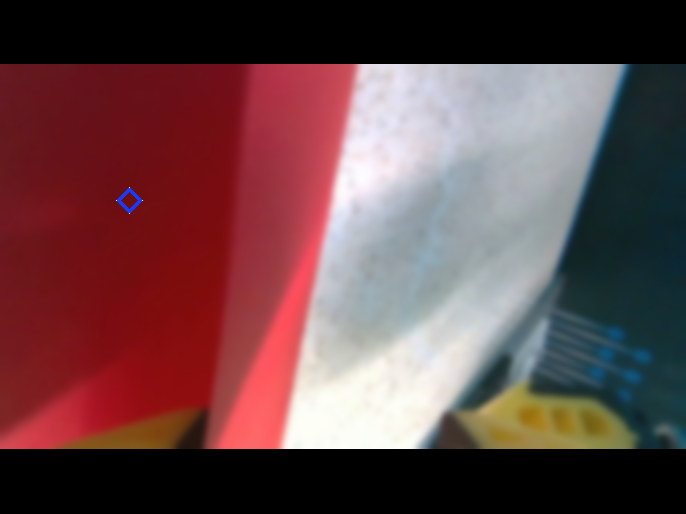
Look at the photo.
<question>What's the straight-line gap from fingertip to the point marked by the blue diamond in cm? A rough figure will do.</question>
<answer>approx. 6 centimetres</answer>
